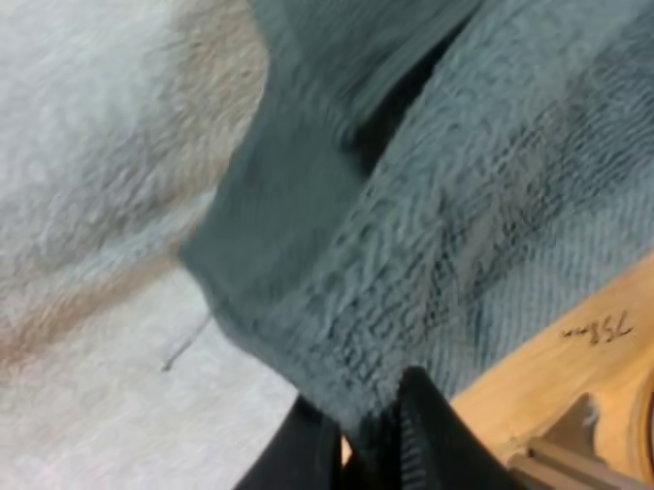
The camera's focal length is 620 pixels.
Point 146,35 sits 12.9 inches from the camera.
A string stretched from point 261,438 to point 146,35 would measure 9.1 inches.
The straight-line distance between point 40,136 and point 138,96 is 2.1 inches.
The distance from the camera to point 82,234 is 12.6 inches.
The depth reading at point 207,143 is 13.5 inches.
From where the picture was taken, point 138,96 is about 12.9 inches away.
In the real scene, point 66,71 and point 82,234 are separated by 3.2 inches, point to point.
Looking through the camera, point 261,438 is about 14.2 inches away.
